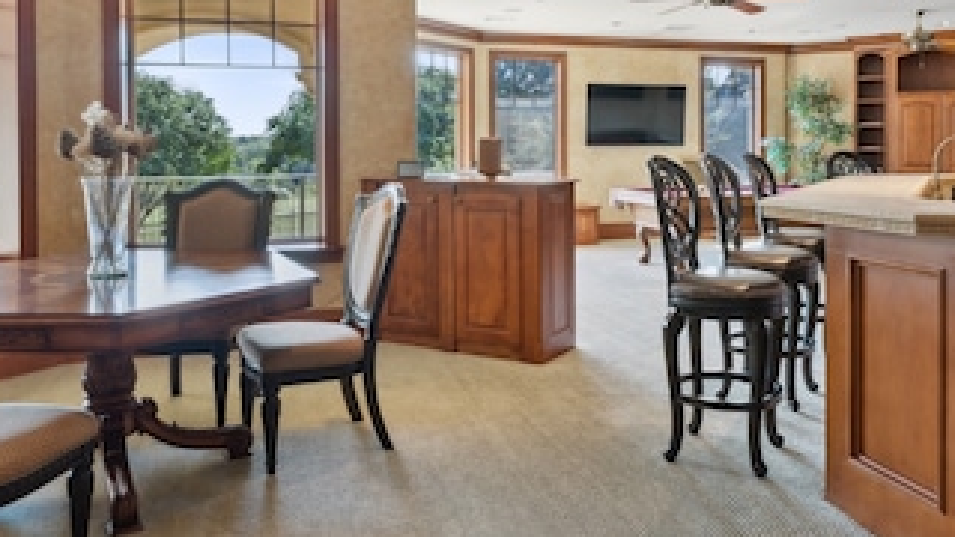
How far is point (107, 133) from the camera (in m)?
3.016
